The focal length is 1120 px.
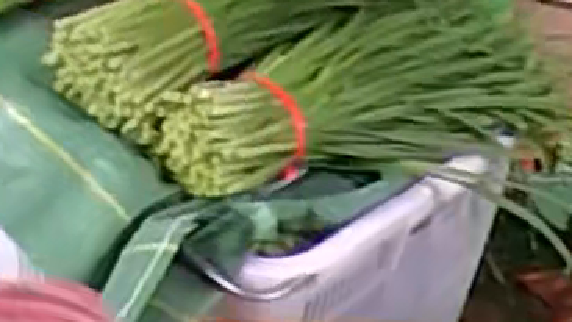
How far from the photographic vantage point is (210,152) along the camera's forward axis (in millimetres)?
867

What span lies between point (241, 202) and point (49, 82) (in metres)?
0.209

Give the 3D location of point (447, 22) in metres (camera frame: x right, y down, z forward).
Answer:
(0.154, -0.132, 1.060)

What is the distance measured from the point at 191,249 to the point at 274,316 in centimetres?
8.9

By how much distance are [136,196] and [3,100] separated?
0.528 feet

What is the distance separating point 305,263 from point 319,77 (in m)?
0.166

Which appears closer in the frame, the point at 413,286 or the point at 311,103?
the point at 311,103

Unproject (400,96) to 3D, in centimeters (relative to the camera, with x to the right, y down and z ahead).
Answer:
(9.8, -5.5, 95.2)

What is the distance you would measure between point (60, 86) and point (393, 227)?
0.983ft

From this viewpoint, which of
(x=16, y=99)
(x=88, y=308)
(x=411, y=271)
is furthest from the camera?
(x=411, y=271)

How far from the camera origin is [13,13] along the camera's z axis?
99.9 cm

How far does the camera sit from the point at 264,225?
86.0 cm

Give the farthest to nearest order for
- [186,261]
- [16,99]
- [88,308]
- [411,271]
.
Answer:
[411,271], [16,99], [186,261], [88,308]

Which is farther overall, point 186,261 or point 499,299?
point 499,299

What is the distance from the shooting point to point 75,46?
2.956 feet

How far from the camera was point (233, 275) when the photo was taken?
816 mm

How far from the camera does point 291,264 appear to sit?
33.11 inches

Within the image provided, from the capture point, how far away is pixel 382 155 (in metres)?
0.938

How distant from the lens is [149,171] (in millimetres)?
890

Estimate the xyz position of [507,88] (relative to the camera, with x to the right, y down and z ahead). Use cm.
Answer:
(20.4, -6.7, 102.5)

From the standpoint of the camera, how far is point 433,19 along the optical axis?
1.062 metres

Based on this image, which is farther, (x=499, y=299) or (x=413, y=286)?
(x=499, y=299)

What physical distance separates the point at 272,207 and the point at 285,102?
9.3 cm
